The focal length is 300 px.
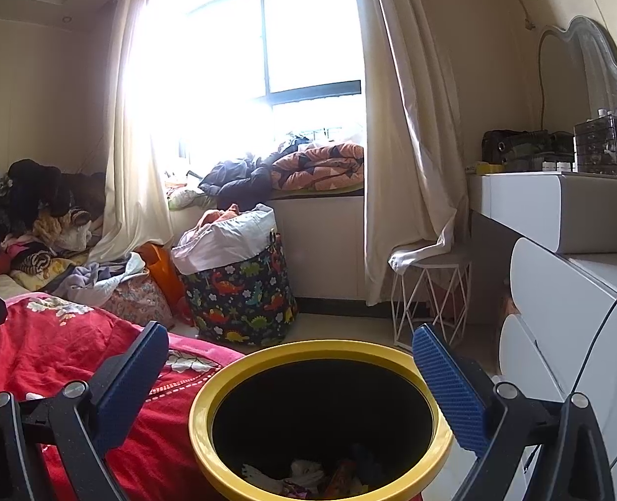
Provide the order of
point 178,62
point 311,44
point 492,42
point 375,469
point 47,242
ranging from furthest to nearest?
1. point 178,62
2. point 311,44
3. point 47,242
4. point 492,42
5. point 375,469

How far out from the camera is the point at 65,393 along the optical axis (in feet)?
0.187

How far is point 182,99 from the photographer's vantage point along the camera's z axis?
230.4 centimetres

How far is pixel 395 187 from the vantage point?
1.244 meters

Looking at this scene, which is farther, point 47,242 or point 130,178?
point 130,178

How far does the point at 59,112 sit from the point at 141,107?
1.182 meters

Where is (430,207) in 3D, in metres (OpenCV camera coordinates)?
(0.490, -0.168, 1.129)

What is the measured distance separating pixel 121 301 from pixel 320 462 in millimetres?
1298

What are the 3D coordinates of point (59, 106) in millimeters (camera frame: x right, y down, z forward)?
(-2218, -1288, 1777)

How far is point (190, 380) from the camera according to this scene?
348mm

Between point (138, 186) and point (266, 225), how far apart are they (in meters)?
0.993

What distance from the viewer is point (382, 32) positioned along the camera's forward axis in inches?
41.97

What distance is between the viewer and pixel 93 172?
1918 millimetres

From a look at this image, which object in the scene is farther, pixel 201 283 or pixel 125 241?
pixel 125 241

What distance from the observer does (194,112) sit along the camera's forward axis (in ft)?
7.687

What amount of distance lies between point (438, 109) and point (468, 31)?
55.7cm

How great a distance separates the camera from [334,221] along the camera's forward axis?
150.7cm

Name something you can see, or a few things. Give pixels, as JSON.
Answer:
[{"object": "window", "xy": [308, 32]}, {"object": "white worktop", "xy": [565, 209]}]
